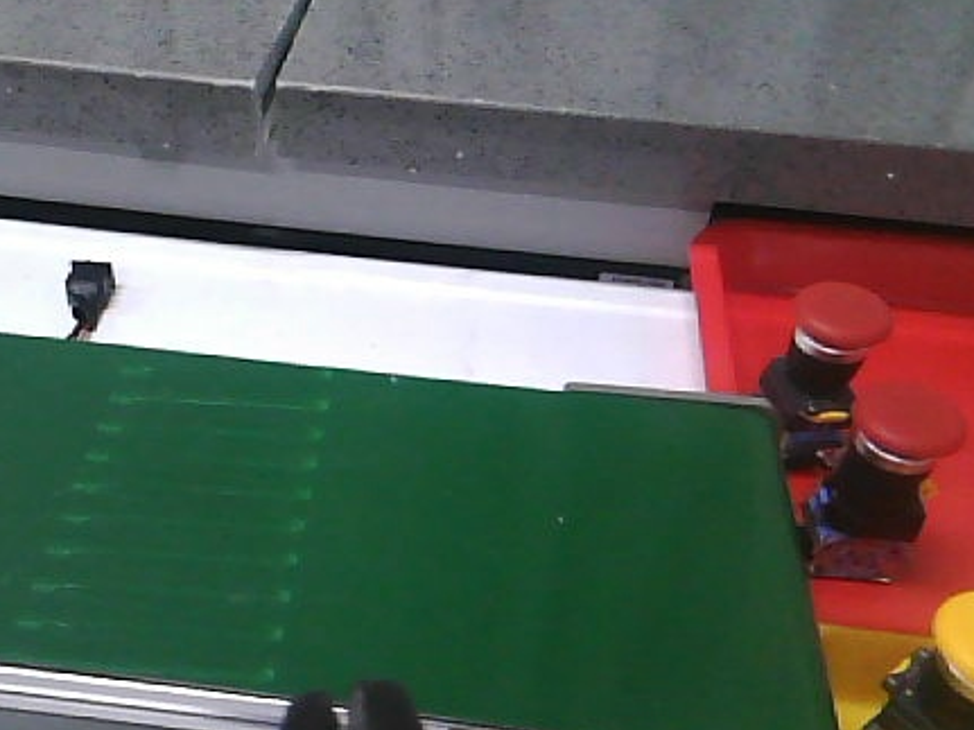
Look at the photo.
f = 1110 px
Range to the red button located at (844, 317)? No need to be exact.
The scene depth at the red button located at (844, 317) is 43 cm.
Could a parallel gripper set to 6 cm close around the red button located at (844, 317)? Reply YES or NO.
YES
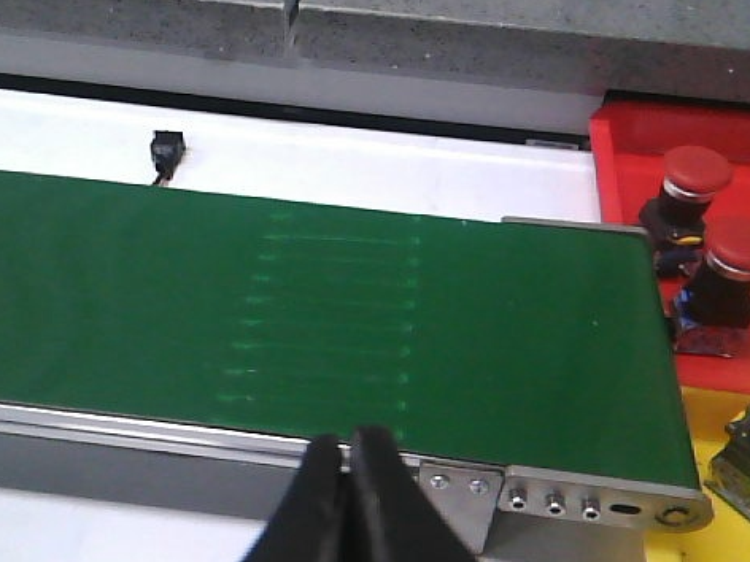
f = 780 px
Range to the red button located at (698, 170)? No need to be exact.
The scene depth at the red button located at (698, 170) is 43 cm.
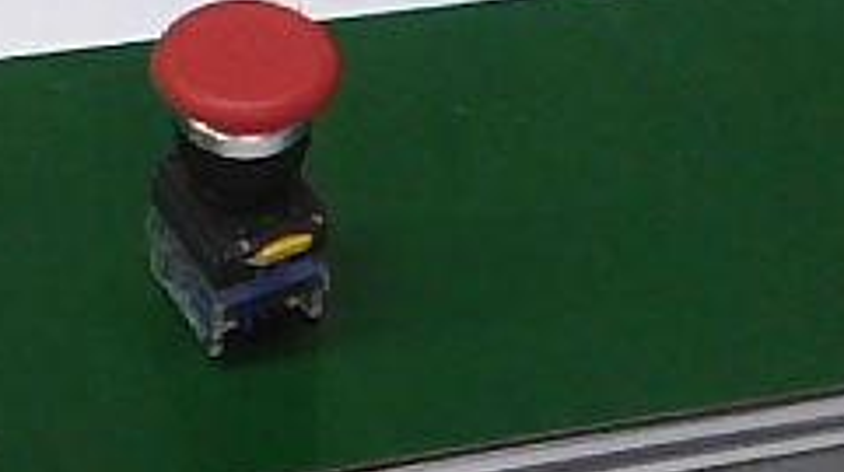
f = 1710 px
Range to the red button located at (250, 68)? No need to be exact.
The scene depth at the red button located at (250, 68) is 35 cm.
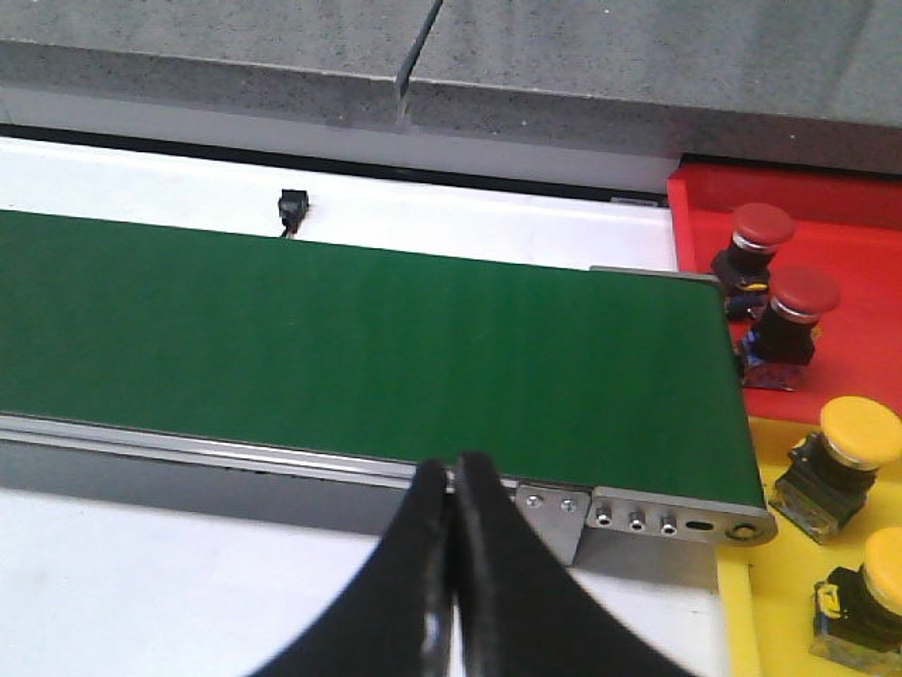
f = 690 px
Range to the red tray located at (847, 217)? No need to be exact.
The scene depth at the red tray located at (847, 217) is 55 cm.
